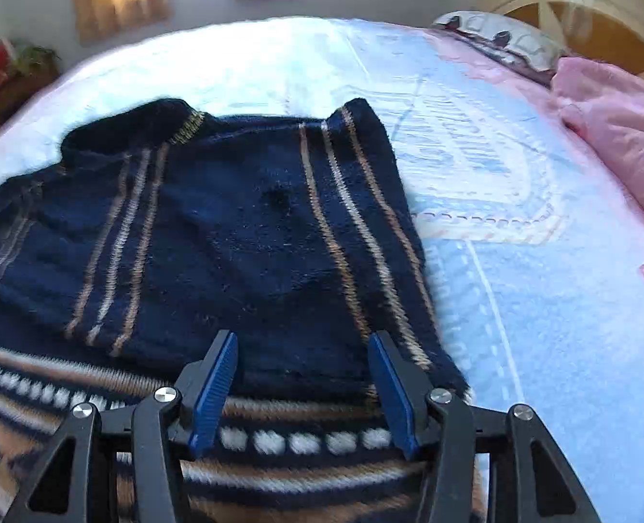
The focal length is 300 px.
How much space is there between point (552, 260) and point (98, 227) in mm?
320

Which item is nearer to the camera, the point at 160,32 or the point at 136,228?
the point at 136,228

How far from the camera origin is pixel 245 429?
99 millimetres

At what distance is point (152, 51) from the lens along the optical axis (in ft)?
1.925

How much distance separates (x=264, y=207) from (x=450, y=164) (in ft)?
0.536

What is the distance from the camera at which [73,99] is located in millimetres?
414

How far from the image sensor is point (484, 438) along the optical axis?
62 mm

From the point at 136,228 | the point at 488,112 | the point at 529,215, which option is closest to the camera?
the point at 136,228

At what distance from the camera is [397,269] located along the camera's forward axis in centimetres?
13.4

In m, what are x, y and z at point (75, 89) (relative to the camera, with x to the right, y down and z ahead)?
(-0.659, -0.474, 0.484)

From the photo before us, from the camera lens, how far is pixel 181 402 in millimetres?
70

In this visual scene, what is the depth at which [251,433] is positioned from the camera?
0.322 ft

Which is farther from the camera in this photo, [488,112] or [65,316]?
[488,112]

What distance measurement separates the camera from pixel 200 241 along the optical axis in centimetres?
15.1

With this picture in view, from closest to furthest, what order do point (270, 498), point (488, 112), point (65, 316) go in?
point (270, 498) < point (65, 316) < point (488, 112)

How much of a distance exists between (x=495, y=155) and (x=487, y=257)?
14.8 centimetres

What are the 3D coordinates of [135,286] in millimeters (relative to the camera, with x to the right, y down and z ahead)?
(-95, 13, 130)

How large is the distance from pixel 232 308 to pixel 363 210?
0.086m

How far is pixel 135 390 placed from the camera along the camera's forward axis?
0.103 metres

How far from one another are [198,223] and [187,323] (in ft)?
0.210

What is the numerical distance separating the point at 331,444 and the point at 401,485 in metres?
0.032

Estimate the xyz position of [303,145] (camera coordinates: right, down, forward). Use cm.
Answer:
(-1.2, -8.2, 20.0)

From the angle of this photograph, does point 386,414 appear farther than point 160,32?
No
